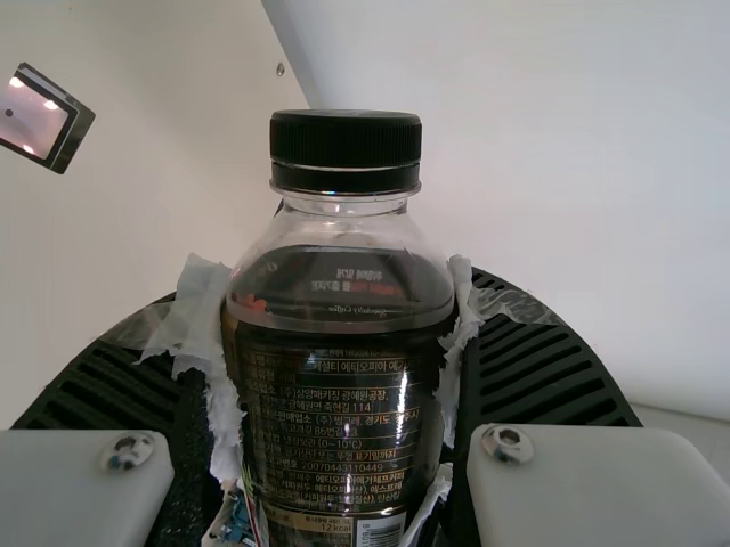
The camera is separated from the surface at <455, 139> by 0.640 metres.
The camera is separated from the surface at <74, 42> by 0.283 metres.
Of the surface at <123, 253> and the bottle at pixel <332, 399>, the one in front from the camera's view is the bottle at pixel <332, 399>.
The camera is separated from the surface at <211, 203> by 0.501 metres.
